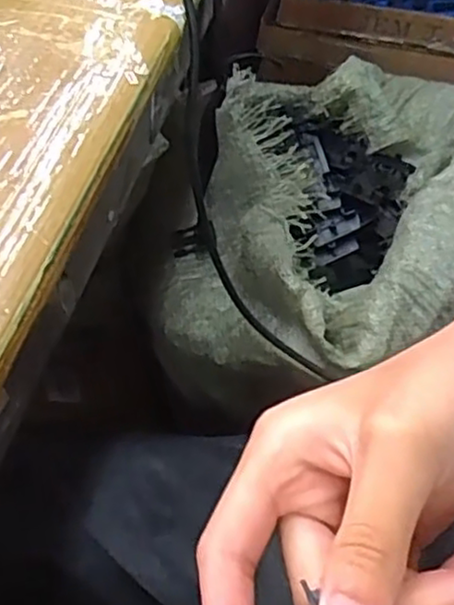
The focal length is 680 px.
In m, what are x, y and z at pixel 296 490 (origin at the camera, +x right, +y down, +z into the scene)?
(0.020, 0.055, 0.214)

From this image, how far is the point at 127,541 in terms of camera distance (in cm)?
49.2

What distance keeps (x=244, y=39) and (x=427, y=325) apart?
59.9cm

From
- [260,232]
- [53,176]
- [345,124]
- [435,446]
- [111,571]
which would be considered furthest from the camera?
[345,124]

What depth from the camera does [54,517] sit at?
0.51 metres

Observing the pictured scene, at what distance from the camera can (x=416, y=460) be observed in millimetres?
196

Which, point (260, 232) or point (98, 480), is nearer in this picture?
point (98, 480)

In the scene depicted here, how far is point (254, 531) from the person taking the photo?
20.9 cm

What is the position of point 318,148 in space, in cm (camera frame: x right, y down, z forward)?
(8.9, -15.1, 66.4)

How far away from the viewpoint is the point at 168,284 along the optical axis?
0.62m

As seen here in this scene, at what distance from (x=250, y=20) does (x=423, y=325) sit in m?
0.60

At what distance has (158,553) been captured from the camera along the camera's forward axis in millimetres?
486

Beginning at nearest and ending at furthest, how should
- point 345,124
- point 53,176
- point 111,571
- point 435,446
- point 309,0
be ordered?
point 435,446, point 53,176, point 111,571, point 345,124, point 309,0

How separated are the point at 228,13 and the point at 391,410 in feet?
2.75

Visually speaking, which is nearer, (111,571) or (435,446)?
(435,446)

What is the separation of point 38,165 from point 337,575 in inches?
7.85

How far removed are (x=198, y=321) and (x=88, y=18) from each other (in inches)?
11.27

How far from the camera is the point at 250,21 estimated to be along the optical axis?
954mm

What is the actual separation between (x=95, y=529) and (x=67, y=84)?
1.038 feet

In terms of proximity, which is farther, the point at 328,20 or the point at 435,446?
the point at 328,20

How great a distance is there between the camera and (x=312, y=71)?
100.4 cm

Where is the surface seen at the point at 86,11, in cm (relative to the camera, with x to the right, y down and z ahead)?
(-8.1, -16.9, 37.3)

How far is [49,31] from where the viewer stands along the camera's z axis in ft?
1.18
